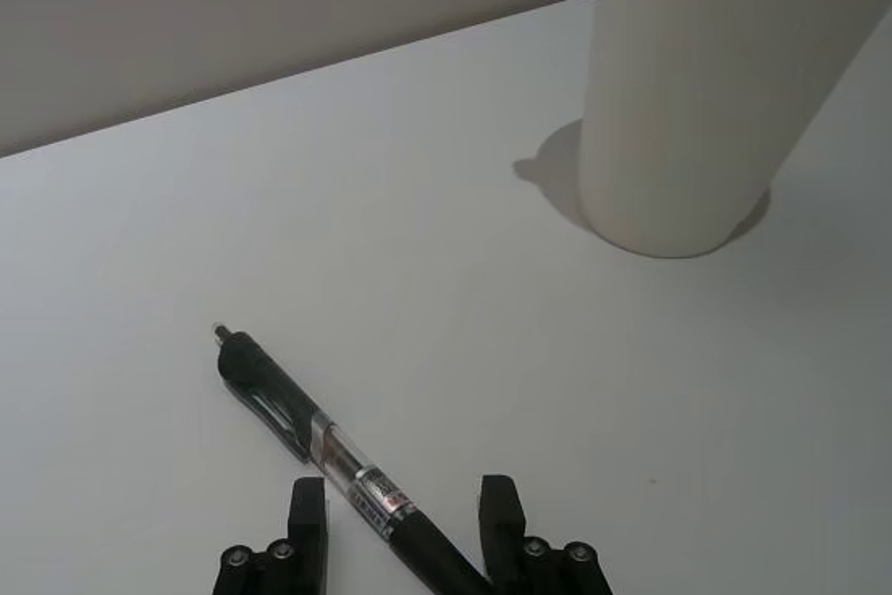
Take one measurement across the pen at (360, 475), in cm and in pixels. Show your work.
Real size ≈ 1.1 cm
Edges: (343, 493), (372, 465)
Size in the image = sqrt((372 - 343)^2 + (493 - 465)^2) = 40 px
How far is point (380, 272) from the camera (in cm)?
23.8
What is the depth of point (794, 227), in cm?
24.2
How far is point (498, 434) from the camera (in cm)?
19.3
